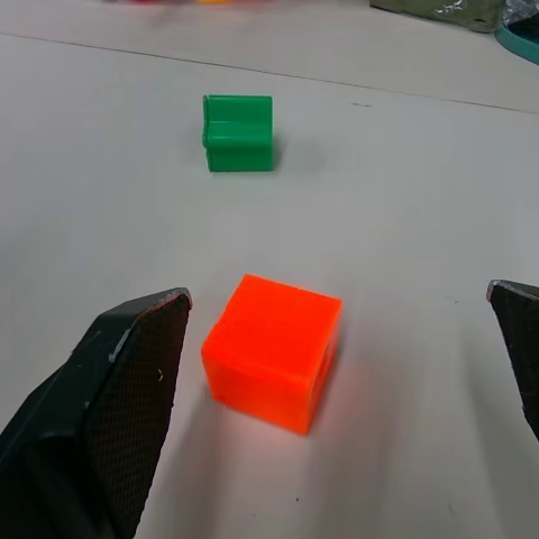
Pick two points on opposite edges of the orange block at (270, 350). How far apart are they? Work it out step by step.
Real span ≈ 3.7 cm
Edge pixels: (246, 413), (295, 287)
Span in the image = √((295 − 246)² + (413 − 287)²) = 135 px
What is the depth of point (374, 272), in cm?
16.0
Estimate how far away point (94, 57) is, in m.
0.29
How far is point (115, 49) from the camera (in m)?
0.30
